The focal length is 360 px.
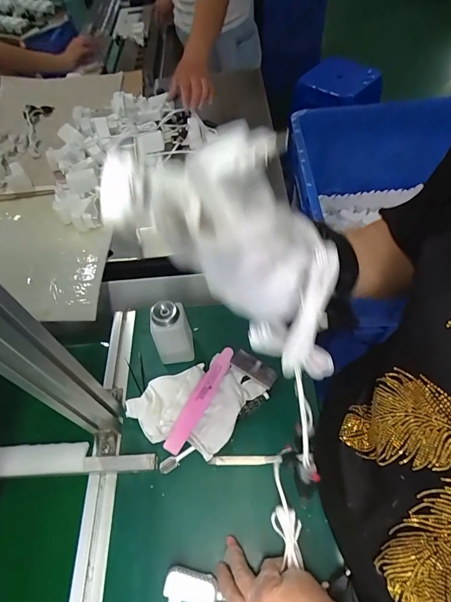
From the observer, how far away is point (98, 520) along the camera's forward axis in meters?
0.48

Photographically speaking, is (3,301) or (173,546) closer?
(3,301)

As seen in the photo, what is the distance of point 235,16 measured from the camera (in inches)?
42.85

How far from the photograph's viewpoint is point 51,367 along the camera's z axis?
0.34 meters

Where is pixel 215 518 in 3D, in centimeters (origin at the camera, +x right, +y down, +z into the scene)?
(-1.3, 29.5, 48.4)

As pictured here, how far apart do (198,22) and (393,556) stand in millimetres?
968

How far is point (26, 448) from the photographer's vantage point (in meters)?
0.51

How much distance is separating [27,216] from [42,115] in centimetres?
41.1

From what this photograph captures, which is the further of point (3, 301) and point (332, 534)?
point (332, 534)

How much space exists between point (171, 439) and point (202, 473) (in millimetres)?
65

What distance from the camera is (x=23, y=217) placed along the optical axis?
2.401 ft

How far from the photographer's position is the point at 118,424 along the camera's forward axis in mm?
526

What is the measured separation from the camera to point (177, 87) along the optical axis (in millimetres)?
783

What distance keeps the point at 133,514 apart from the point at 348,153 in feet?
3.13

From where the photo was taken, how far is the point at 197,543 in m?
0.47

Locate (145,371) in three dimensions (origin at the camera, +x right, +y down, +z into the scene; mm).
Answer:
(-133, 117, 591)

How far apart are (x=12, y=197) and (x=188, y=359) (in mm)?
559

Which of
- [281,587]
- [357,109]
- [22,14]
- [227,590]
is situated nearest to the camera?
[281,587]

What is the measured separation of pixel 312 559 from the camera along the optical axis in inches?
17.57

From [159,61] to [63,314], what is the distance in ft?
4.55

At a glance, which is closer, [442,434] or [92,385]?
[442,434]

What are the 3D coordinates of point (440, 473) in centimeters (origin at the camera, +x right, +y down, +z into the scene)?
(13.2, 10.6, 21.9)

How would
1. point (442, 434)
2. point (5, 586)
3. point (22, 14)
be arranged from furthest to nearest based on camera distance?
point (22, 14) > point (5, 586) > point (442, 434)
